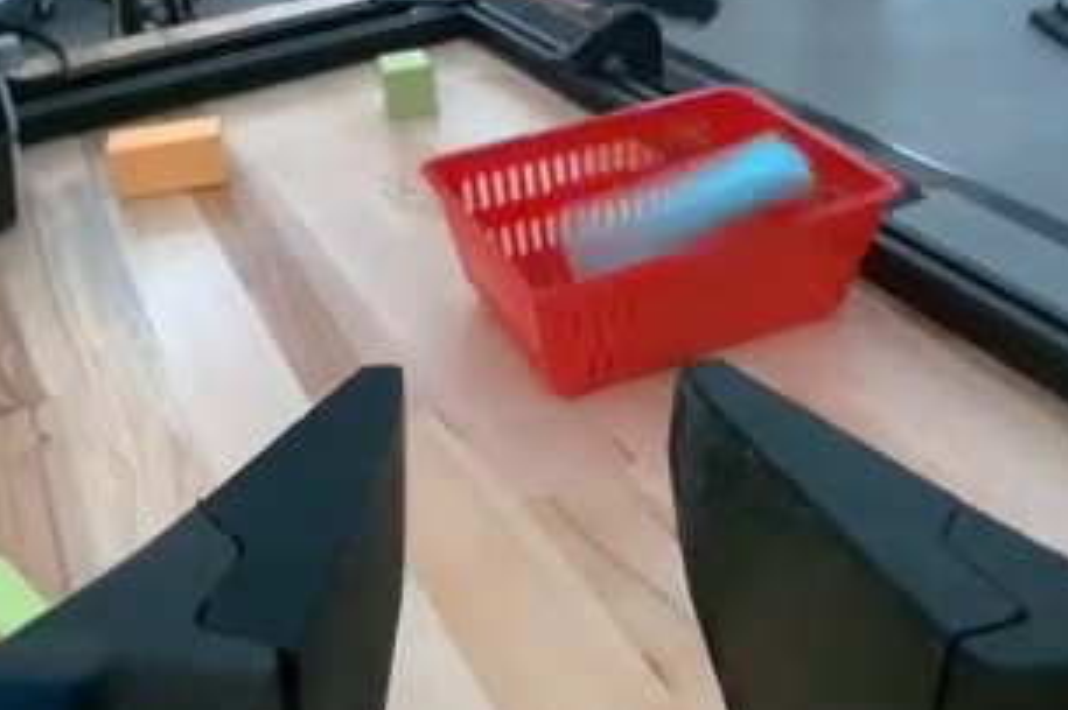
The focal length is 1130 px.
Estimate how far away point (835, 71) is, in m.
2.786
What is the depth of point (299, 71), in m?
0.751
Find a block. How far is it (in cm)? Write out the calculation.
Location: (681, 194)
Opposite edges: (564, 255), (808, 158)
Apparent span = √((808 − 564)² + (255 − 158)²) = 263 px
Physical span ≈ 10.3 cm
Distance from the camera = focal length × physical span / apparent span = 1130 × 10.3 / 263 = 44.3 cm
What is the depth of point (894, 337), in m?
0.425
